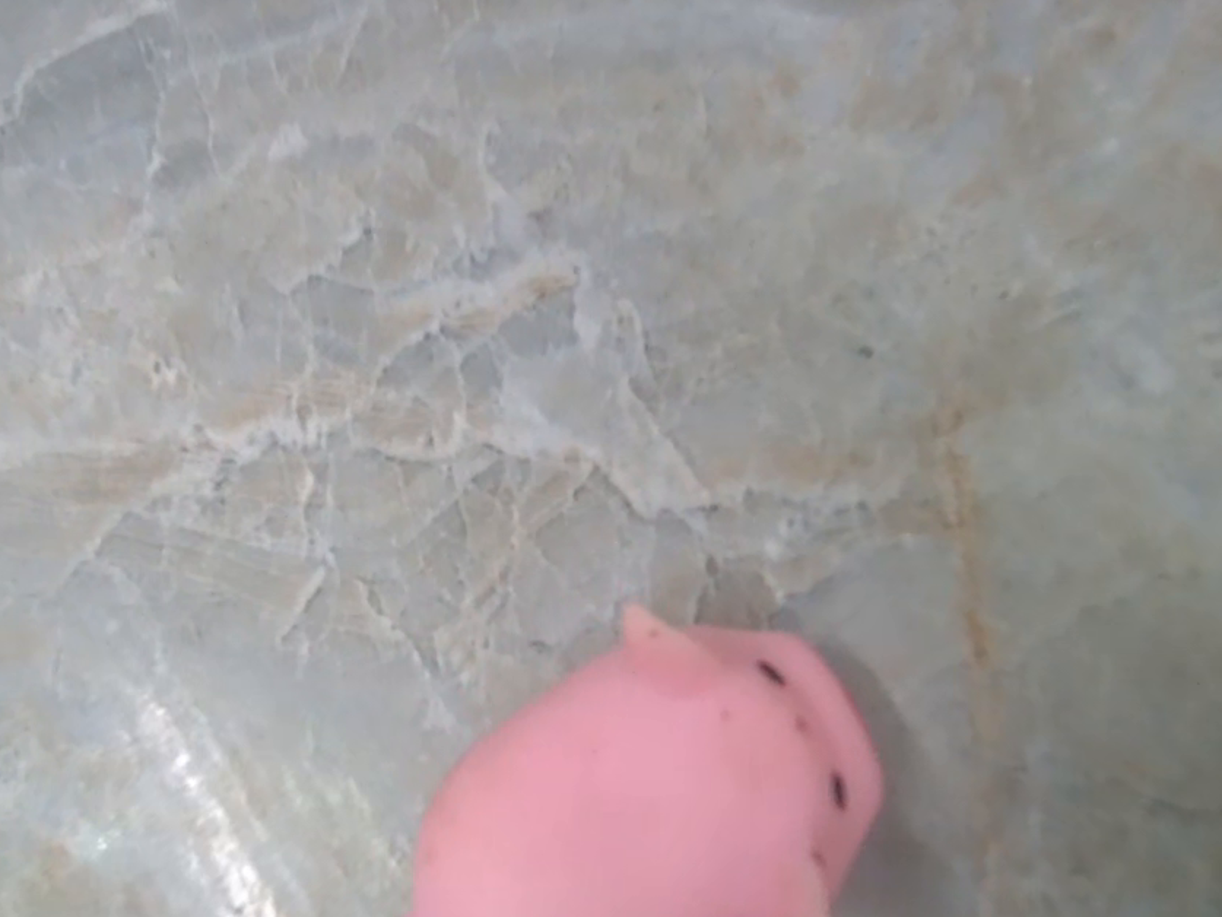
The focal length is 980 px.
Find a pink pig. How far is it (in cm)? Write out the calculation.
Location: (643, 837)
Opposite edges: (446, 780), (837, 890)
Span in pixels = √((837 - 446)² + (890 - 780)²) = 406 px
True span ≈ 3.6 cm
Depth = focal length · true span / span in pixels = 980 · 3.6 / 406 = 8.7 cm
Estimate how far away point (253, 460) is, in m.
0.126
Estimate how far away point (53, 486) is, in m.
0.129
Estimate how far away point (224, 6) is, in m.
0.141
